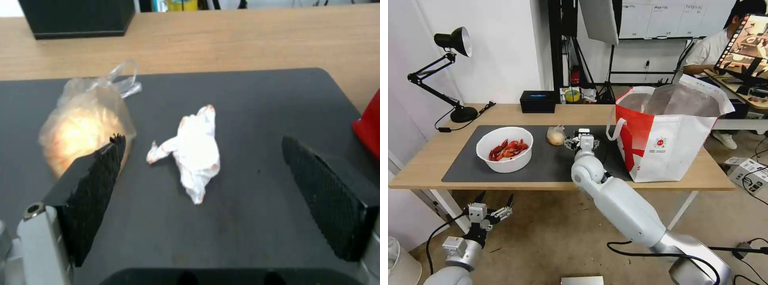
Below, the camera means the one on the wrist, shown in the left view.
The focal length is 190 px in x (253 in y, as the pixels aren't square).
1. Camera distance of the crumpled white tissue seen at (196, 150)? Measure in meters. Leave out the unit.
0.185
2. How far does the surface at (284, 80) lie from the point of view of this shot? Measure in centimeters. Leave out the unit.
30.0
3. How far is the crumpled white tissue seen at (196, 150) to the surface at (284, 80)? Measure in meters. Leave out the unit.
0.199
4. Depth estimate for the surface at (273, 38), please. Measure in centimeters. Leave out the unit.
38.0
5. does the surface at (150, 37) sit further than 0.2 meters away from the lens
yes
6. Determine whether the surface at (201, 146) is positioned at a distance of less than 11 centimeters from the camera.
no
